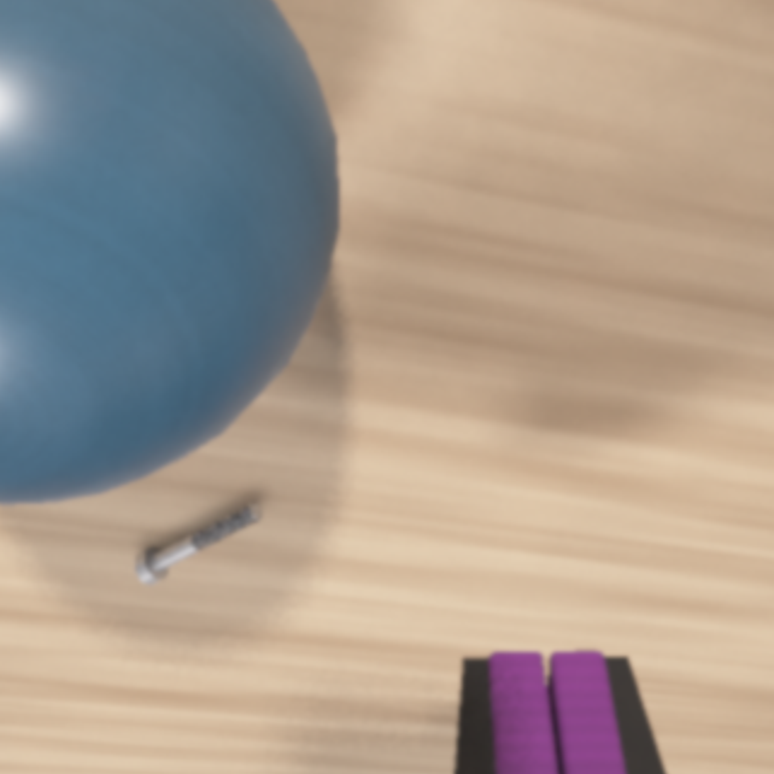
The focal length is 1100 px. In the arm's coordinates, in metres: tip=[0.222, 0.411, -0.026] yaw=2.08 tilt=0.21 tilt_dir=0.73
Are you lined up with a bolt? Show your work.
Bolt: at (194, 543)
Where the gripper would land: (511, 458)
Error right in the image ≈ -0.051 m
Error up in the image ≈ -0.013 m
Image right, in the arm's axes = (cos(yaw), sin(yaw)) = (cos(2.08), sin(2.08)) = (-0.487, 0.873)
Image up, in the arm's axes = (-sin(yaw), cos(yaw)) = (-0.873, -0.487)
Move = error right · image right + error up · image up = -0.051 · (-0.487, 0.873) + (-0.013) · (-0.873, -0.487) = (0.036, -0.038) m
Target = tip + move = (0.222, 0.411) + (0.036, -0.038) = (0.258, 0.373) m
Length of the move = √(0.036² + (-0.038)²) = 0.052 m
Lined up (within 0.02 m)? 0.052 ≥ 0.02, so no
